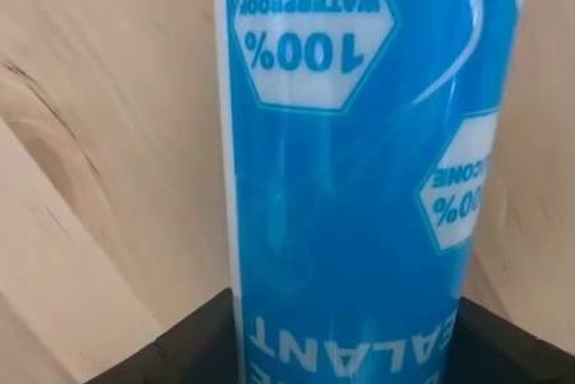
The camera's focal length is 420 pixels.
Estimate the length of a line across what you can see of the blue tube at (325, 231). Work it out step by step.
Real span ≈ 4.3 cm
Edges: (228, 231), (472, 231)
Span in pixels = 472 - 228 = 244 px
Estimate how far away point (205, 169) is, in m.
0.105
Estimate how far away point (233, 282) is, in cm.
8.3
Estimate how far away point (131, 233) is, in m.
0.116
